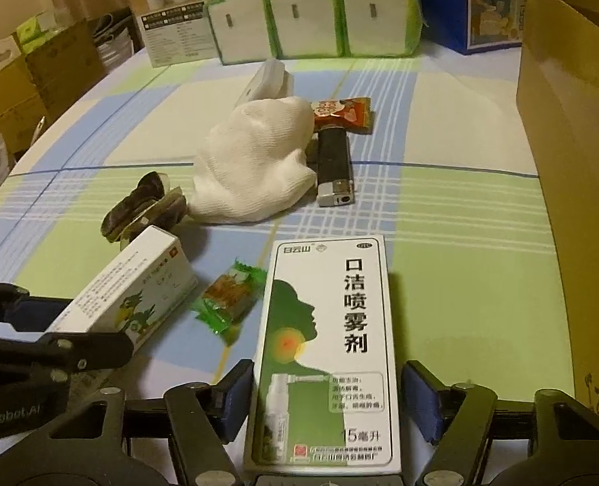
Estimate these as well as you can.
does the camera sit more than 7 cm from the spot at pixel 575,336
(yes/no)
yes

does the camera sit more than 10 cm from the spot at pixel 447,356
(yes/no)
yes

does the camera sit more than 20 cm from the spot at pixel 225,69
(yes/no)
yes

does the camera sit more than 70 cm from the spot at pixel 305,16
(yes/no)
no

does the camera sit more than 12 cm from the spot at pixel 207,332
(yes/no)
yes

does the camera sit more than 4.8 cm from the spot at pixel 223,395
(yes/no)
yes

